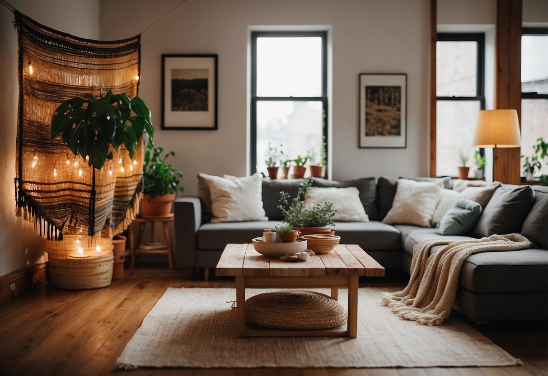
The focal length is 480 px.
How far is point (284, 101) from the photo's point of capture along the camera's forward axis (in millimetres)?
5074

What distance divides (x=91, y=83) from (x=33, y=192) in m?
0.94

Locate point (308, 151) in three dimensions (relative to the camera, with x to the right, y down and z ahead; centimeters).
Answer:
(36, -39, 504)

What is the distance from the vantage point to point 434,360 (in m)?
2.21

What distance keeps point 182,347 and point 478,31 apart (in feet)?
14.5

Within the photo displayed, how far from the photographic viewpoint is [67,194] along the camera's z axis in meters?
3.36

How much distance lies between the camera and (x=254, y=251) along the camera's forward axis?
2945 mm

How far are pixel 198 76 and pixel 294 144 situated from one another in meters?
1.21

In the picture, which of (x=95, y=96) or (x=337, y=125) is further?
(x=337, y=125)

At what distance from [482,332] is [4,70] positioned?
3.46 meters

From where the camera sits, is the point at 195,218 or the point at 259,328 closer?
the point at 259,328

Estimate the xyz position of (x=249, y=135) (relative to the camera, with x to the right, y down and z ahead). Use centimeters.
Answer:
(-26, -54, 493)

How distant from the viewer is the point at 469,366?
2154 millimetres

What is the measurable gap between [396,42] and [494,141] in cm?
143

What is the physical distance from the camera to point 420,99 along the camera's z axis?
15.9 ft

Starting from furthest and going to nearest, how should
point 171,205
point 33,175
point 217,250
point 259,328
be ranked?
point 171,205
point 217,250
point 33,175
point 259,328

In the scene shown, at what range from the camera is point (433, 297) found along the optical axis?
2.93 m

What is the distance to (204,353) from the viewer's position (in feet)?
7.45

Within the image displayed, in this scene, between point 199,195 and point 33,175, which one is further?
point 199,195

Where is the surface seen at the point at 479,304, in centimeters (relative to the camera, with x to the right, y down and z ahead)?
(111, 63, 257)

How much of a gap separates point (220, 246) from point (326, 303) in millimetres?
1290

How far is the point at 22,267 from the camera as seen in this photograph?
345 centimetres

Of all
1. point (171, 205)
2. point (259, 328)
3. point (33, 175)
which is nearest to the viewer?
point (259, 328)
